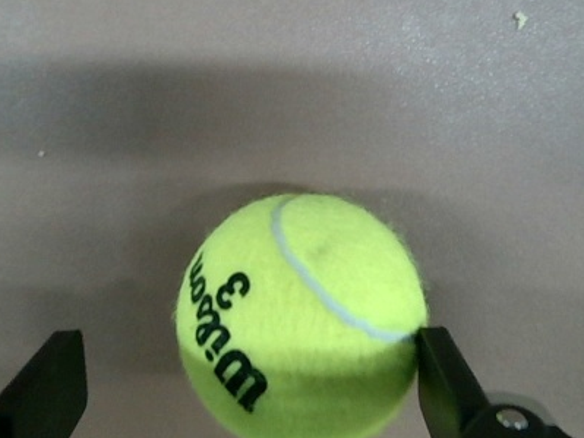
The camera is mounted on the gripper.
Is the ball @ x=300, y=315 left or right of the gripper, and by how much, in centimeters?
right 1.3
